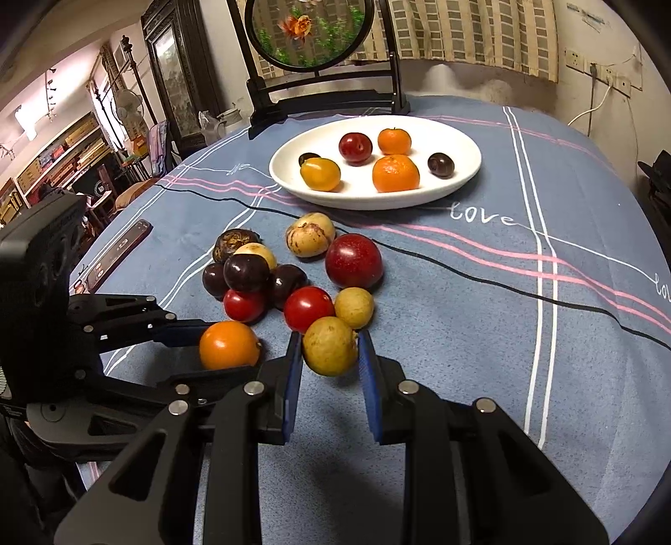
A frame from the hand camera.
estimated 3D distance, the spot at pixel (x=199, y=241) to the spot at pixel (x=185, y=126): 176.0 cm
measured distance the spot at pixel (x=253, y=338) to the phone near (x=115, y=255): 35.1 cm
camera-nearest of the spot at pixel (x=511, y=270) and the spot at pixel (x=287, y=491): The spot at pixel (x=287, y=491)
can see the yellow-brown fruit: YES
